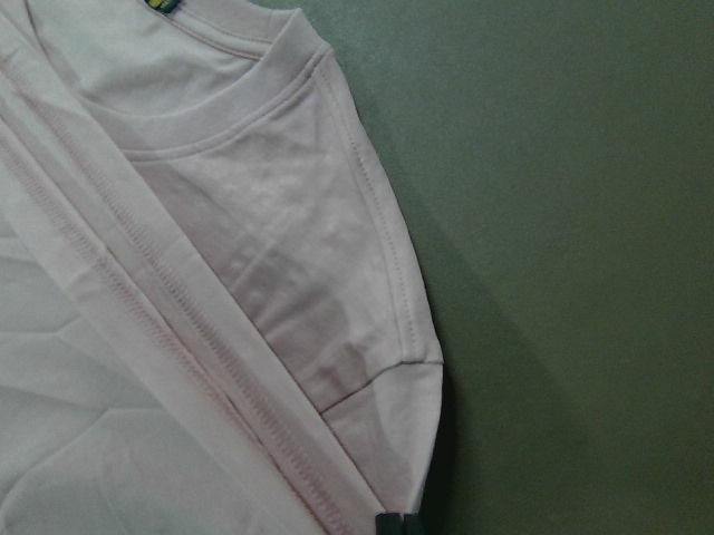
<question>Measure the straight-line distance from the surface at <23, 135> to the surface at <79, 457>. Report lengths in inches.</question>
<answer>Roughly 5.5 inches in a straight line.</answer>
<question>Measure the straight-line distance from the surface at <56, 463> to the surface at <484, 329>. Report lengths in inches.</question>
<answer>Roughly 7.2 inches in a straight line.</answer>
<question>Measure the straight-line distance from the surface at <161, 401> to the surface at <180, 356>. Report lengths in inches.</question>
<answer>Roughly 0.7 inches in a straight line.</answer>
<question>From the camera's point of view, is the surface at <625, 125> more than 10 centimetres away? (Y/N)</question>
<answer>Y.</answer>
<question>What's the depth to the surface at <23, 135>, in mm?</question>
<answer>Around 222 millimetres.</answer>
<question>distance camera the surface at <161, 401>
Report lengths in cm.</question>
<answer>Close to 19.1 centimetres.</answer>
